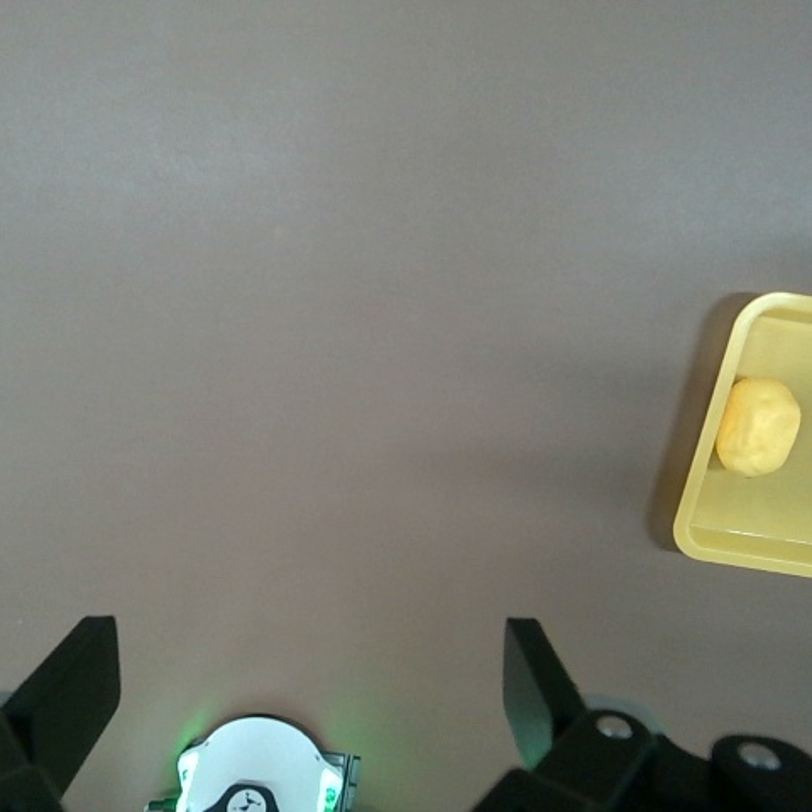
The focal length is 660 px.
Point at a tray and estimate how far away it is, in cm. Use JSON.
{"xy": [797, 552], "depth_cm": 64.8}
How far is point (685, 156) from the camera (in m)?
0.575
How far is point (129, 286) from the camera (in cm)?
62.9
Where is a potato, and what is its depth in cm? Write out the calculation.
Pixel: (758, 425)
Endpoints: (744, 476), (773, 379)
Apparent size = √((773 − 744)² + (476 − 379)²) = 101 px
Actual size ≈ 9.3 cm
Depth = focal length × actual size ÷ apparent size = 660 × 9.3 ÷ 101 = 60.8 cm
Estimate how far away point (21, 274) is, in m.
0.632
